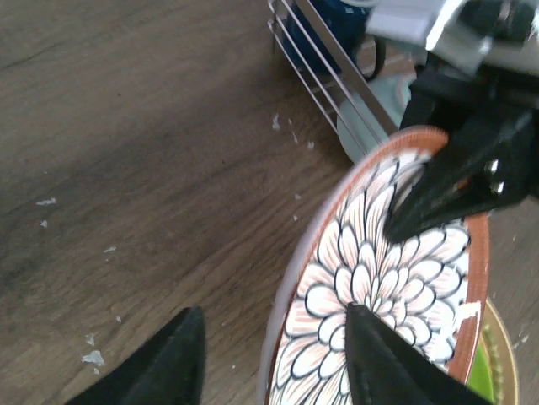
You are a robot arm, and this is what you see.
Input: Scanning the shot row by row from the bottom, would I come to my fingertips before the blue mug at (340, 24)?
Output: yes
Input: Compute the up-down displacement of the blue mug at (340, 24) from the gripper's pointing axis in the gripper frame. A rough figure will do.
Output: up by 4 inches
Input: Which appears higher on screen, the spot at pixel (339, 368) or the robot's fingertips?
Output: the robot's fingertips
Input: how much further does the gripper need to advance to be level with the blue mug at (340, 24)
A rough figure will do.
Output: 11 inches
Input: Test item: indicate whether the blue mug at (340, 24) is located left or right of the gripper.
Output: right
